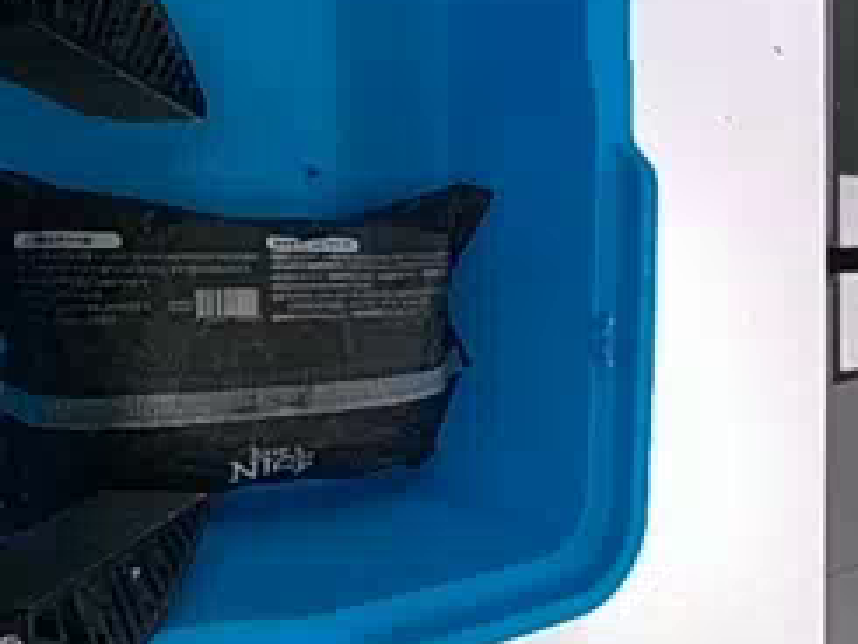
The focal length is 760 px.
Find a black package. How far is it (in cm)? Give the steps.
Position in the image: (232, 351)
Endpoints: (6, 346), (464, 363)
Apparent size = sqrt((464 - 6)^2 + (363 - 346)^2) = 458 px
Actual size: about 11.9 cm
Distance from the camera = focal length * actual size / apparent size = 760 * 11.9 / 458 = 19.7 cm
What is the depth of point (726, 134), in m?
0.319
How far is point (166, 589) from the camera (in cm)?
14.8
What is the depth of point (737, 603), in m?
0.329
